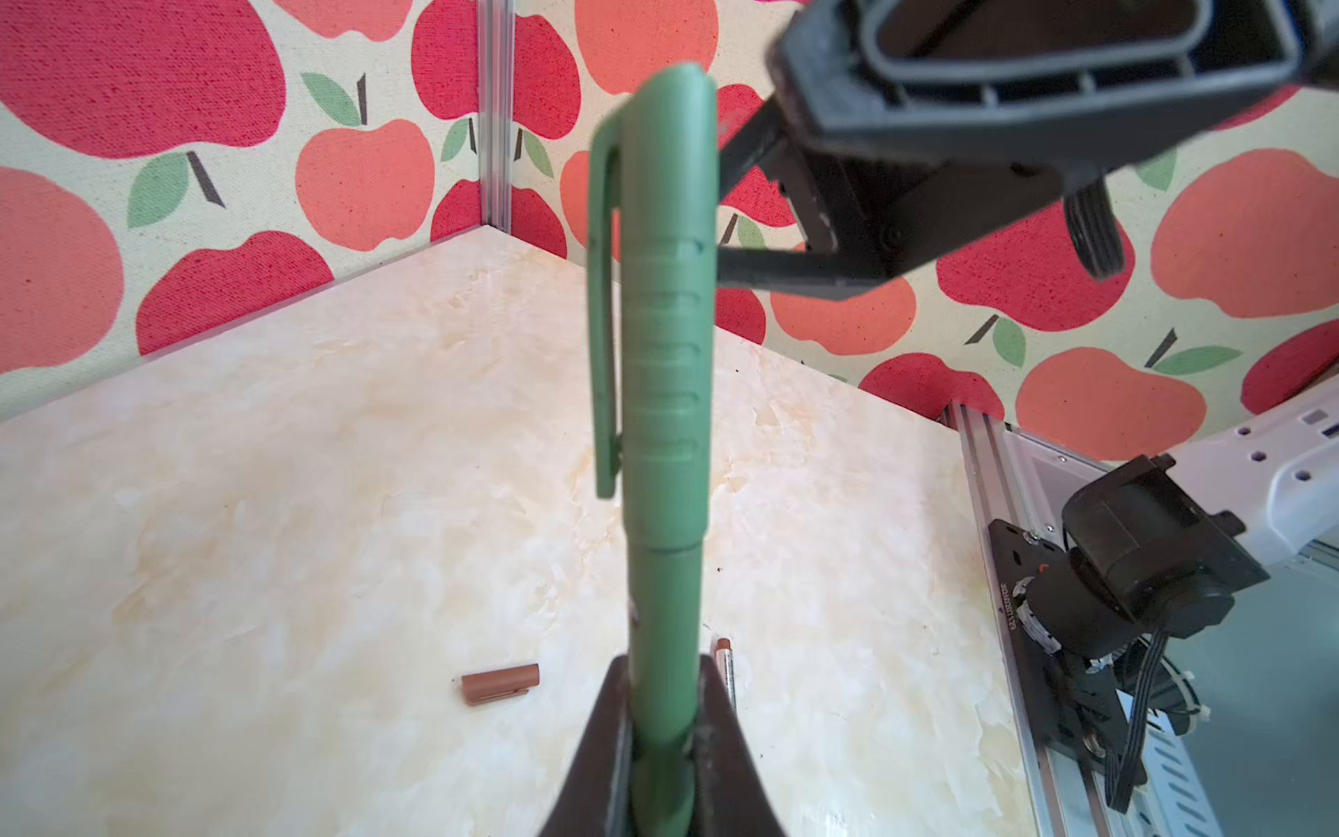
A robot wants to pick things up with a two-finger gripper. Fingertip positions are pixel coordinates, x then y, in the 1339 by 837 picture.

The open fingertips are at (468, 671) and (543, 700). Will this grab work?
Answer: No

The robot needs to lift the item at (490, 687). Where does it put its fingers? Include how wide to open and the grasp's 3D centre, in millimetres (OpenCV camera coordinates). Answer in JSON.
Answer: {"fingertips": [[501, 656], [503, 718]], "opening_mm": 33, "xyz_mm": [-92, 149, 270]}

